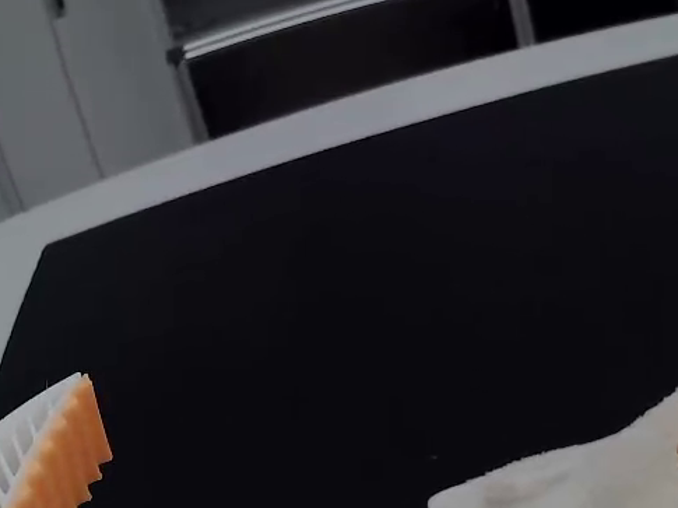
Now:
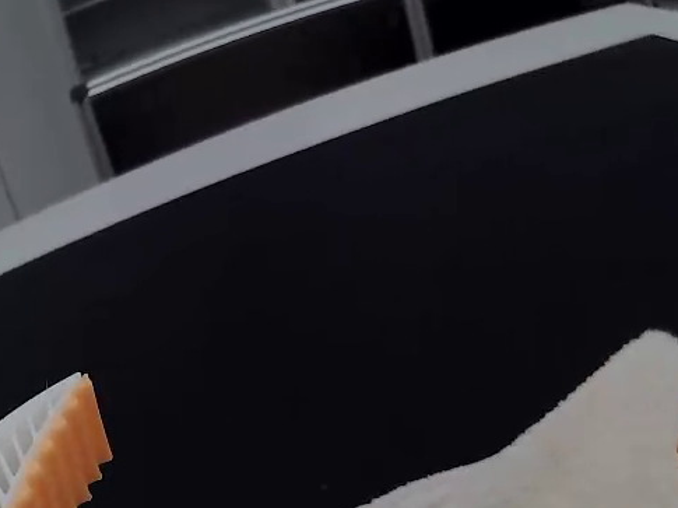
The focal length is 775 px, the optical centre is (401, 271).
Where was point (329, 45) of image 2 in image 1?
[429, 25]
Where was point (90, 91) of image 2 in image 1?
[186, 54]
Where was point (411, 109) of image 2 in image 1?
[515, 94]
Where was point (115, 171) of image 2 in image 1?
[209, 135]
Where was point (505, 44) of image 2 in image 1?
[607, 36]
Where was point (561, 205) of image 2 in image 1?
[662, 199]
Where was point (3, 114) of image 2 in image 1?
[90, 73]
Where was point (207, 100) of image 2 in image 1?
[304, 71]
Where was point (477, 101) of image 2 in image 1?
[580, 90]
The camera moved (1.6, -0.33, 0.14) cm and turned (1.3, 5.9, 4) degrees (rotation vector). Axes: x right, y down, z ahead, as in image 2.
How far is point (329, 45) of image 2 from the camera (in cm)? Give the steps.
Same point in image 1: (429, 25)
Lens distortion: too large to triangulate
Depth by eye ≈ 166.2 cm
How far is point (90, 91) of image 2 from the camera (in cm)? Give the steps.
Same point in image 1: (186, 54)
Lens distortion: too large to triangulate
Depth by eye ≈ 152.4 cm
